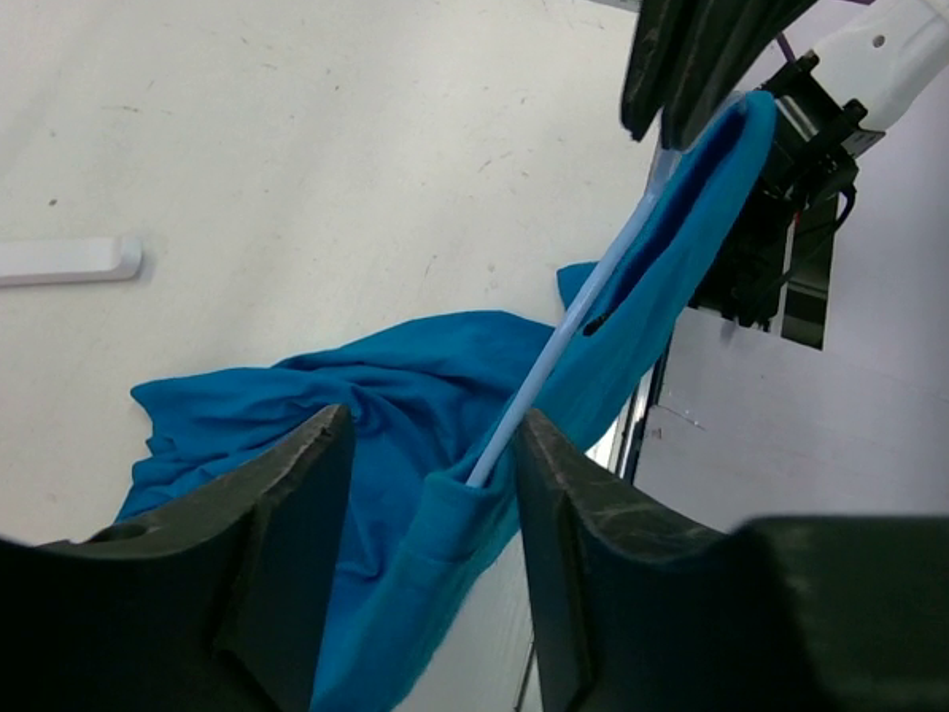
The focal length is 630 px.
Operator question: is the cloth near (428,385) on the right of the gripper? Reply YES or NO. Answer: NO
The cloth near (428,385): how far in front of the fingers, along the direction the hand points? Round it. Answer: 18 centimeters
